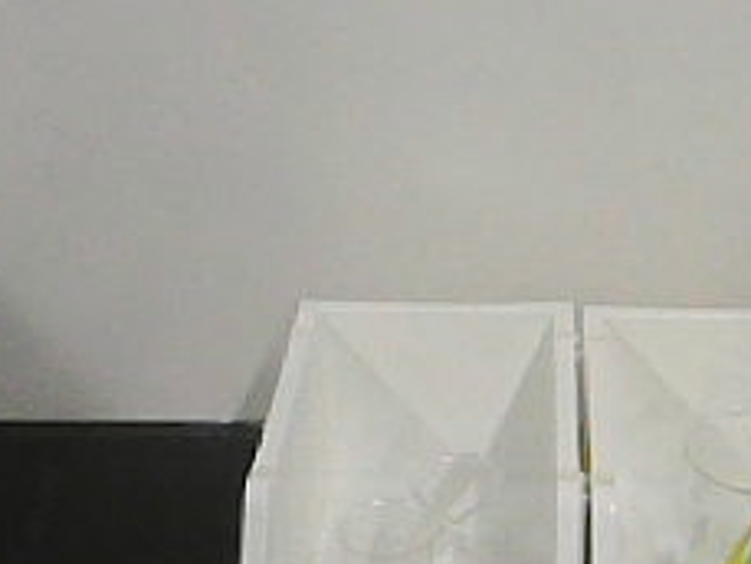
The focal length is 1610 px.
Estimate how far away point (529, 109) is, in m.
0.919
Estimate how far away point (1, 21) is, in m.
0.900
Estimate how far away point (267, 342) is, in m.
0.979
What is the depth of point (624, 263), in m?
0.956
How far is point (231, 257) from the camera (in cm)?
95.5
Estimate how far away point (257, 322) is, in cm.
97.1
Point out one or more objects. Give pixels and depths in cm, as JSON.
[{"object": "small beaker in middle bin", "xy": [732, 460], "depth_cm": 90.5}, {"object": "green plastic spatula", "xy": [749, 559], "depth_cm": 83.3}]
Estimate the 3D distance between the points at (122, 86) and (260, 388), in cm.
20.4
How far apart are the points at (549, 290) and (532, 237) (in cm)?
3.5
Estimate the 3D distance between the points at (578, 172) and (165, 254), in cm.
25.0
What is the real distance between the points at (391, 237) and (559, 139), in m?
0.116
